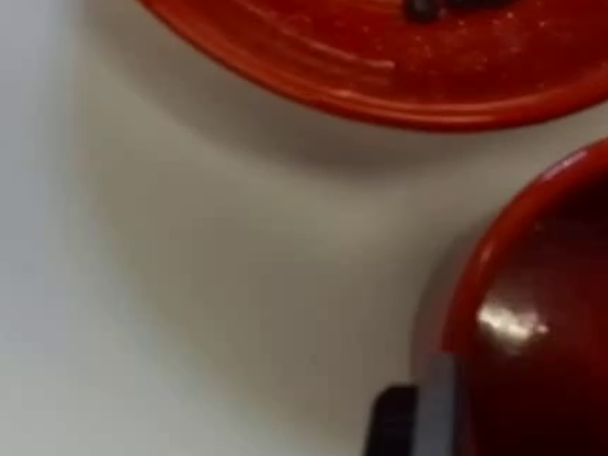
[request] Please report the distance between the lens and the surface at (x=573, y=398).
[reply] 23.6 centimeters
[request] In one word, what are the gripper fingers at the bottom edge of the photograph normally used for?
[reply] Grasping
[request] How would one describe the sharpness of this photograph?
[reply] Somewhat blurry
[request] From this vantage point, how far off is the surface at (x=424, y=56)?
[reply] 23.7 centimeters
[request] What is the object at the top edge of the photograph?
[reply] It is a shallow red dish with a few small dark items on it.
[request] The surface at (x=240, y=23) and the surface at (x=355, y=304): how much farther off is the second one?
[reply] 4.6 centimeters
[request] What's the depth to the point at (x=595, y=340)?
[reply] 23.7 centimeters
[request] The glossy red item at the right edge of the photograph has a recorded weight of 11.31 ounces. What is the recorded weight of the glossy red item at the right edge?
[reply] 11.31 ounces
